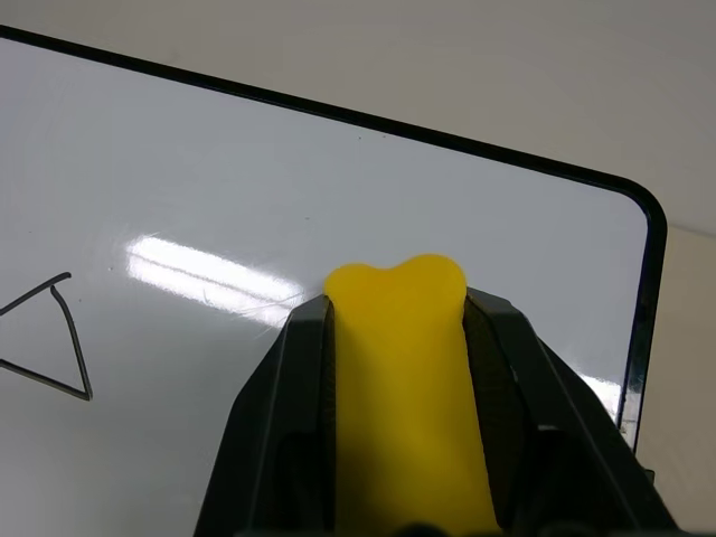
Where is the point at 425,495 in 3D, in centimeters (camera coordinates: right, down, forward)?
(1.3, 4.1, 7.9)

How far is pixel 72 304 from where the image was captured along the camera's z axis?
122mm

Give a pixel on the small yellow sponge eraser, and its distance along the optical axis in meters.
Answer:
(411,368), 0.088 meters

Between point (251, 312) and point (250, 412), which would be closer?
point (250, 412)

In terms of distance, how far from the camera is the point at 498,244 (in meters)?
0.12

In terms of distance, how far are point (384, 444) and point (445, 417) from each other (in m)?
0.01

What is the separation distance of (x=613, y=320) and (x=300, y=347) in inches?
3.07

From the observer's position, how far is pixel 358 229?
0.402 ft

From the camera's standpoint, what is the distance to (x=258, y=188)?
0.13 m

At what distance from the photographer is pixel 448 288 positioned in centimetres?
9.6

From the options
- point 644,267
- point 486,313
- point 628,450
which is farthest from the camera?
point 644,267

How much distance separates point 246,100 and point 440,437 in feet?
0.37

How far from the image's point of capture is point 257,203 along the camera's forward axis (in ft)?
0.42

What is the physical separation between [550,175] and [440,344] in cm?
6.4

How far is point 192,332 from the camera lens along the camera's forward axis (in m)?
0.12

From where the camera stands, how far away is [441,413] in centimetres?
8.5

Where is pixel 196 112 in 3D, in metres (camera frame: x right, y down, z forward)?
(-0.049, -0.048, 0.137)

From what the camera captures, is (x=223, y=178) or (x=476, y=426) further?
(x=223, y=178)
